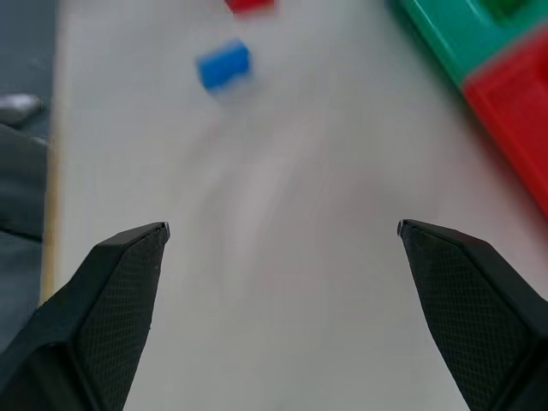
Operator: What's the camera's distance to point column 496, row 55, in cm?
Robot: 15.7 centimetres
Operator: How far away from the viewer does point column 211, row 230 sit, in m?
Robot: 0.161 metres
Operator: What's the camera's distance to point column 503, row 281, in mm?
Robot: 64 millimetres
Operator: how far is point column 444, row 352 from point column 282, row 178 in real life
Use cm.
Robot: 11.5 centimetres
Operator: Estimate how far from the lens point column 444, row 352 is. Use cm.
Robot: 7.7 centimetres
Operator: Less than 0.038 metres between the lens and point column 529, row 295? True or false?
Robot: False
